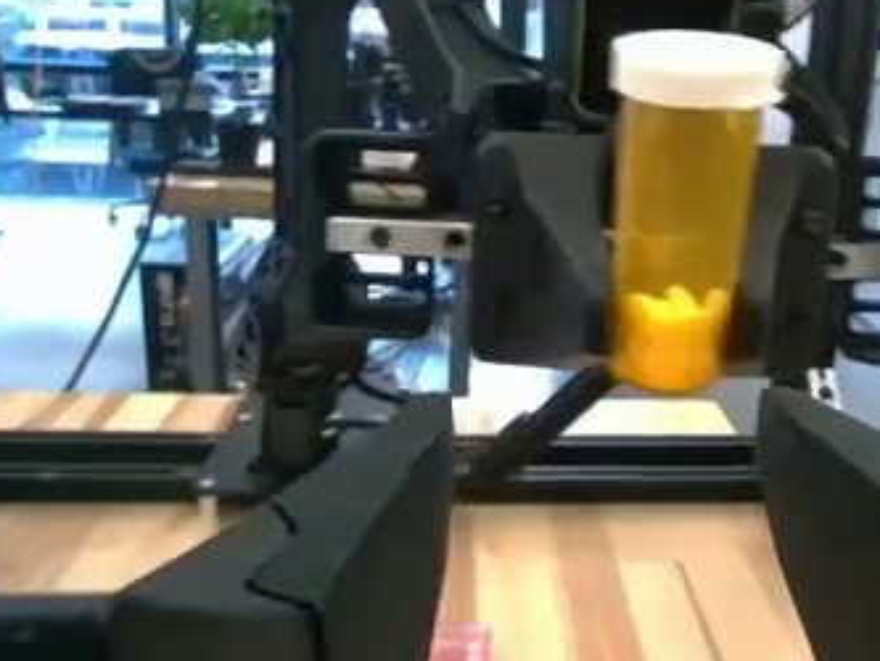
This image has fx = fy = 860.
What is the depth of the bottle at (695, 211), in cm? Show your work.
True size ≈ 2.3 cm
Edges: (613, 211), (750, 212)
Size in the image = √((750 - 613)² + (212 - 211)²) = 137 px
Distance from the camera = focal length × true size / size in the image = 860 × 2.3 / 137 = 14.4 cm
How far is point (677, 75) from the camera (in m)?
0.130
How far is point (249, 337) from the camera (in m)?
0.581
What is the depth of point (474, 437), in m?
0.675
